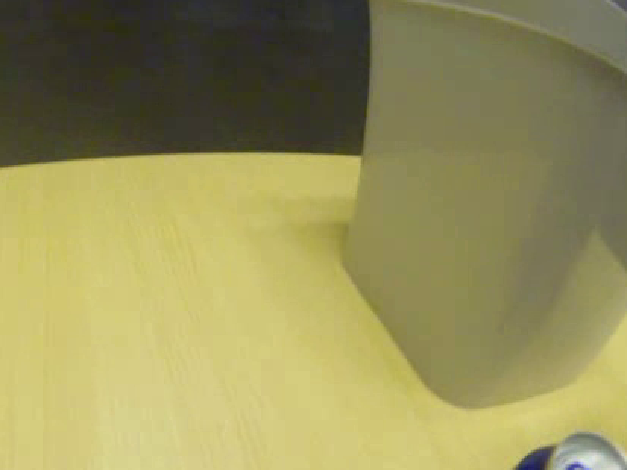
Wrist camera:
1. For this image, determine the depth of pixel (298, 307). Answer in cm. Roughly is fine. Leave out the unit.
38
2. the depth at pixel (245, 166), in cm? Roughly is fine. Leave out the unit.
62
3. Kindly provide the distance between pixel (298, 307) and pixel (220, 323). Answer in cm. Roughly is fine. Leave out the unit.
7
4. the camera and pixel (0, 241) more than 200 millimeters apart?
yes
